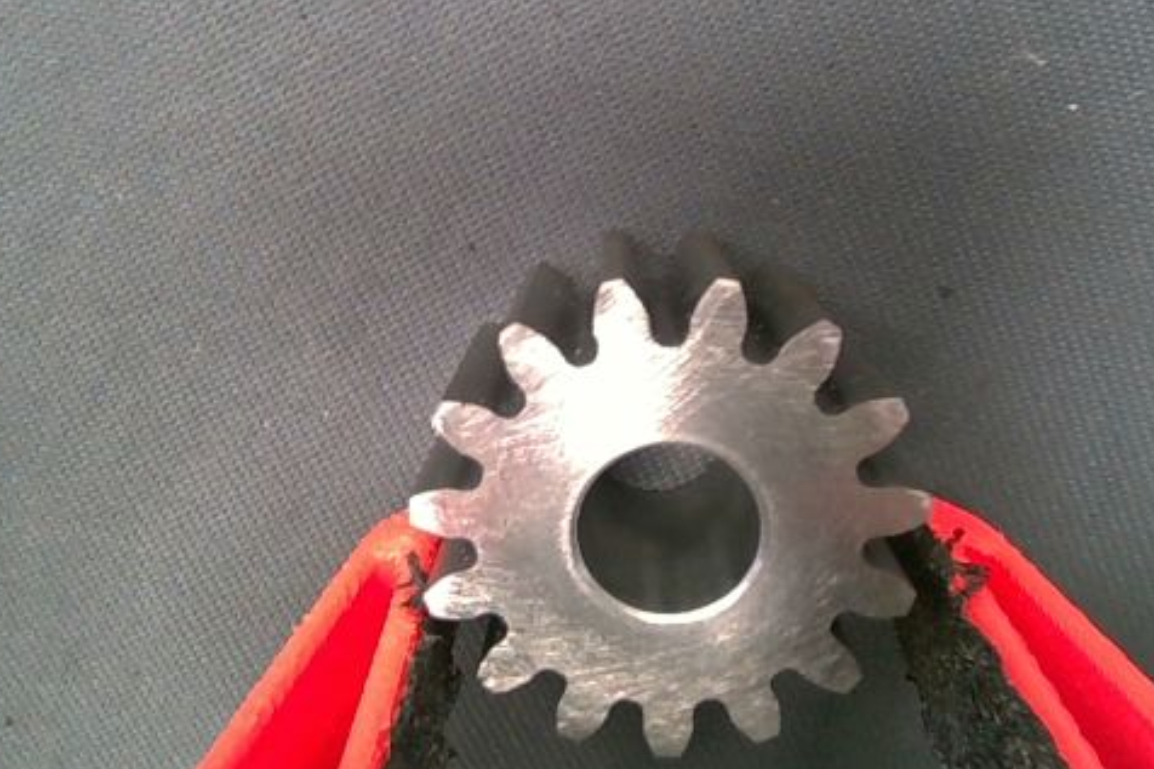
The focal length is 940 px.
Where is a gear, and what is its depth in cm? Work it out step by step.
Pixel: (646, 394)
Edges: (557, 672), (799, 331)
Apparent size = sqrt((799 - 557)**2 + (672 - 331)**2) = 418 px
Actual size ~ 3.3 cm
Distance = focal length * actual size / apparent size = 940 * 3.3 / 418 = 7.4 cm
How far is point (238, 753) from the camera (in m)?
0.062
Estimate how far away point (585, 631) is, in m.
0.075
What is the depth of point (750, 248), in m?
0.093
